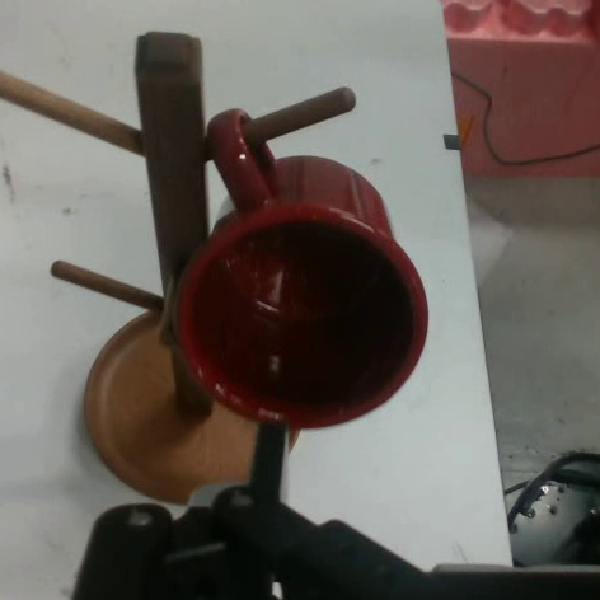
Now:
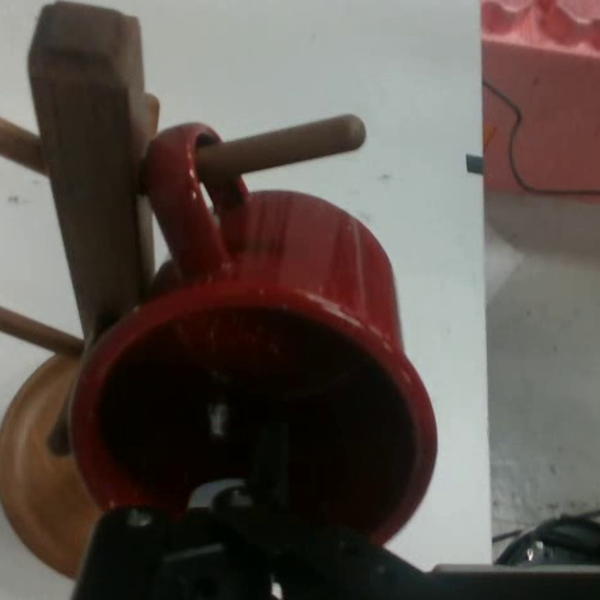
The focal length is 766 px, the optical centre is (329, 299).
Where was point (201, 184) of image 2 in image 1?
[247, 148]
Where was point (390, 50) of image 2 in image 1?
[368, 53]
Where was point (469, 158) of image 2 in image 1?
[446, 137]
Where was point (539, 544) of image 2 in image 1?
[552, 482]
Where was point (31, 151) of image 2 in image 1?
[132, 140]
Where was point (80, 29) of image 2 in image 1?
[166, 50]
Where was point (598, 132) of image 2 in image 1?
[568, 110]
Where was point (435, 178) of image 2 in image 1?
[418, 157]
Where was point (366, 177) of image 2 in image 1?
[359, 162]
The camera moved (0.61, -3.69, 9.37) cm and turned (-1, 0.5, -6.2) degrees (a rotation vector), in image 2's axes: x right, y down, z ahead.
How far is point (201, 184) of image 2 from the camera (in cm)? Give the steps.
In image 1: (247, 148)
Lens distortion: small
With the camera's turn undone = (247, 148) rotated by (1, -0.5, 6.2) degrees = (258, 126)
Shift in y = 126 - 184 = -58 px
Pixels from centre = 126 - 299 = -173 px
Depth = (focal length * move down - pixels from centre * move ahead) / shift = (766 * (-3.69) - (-173) * 9.37) / (-58) = (-2826.54 - (-1621.01)) / (-58) = -1205.53 / (-58) = 20.8 cm
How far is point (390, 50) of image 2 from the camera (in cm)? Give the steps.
In image 1: (368, 53)
Lens distortion: small
With the camera's turn undone = (368, 53) rotated by (1, -0.5, 6.2) degrees = (389, 44)
Shift in y = 44 - 50 = -6 px, too small to triangulate
Estimated depth: about 63.1 cm
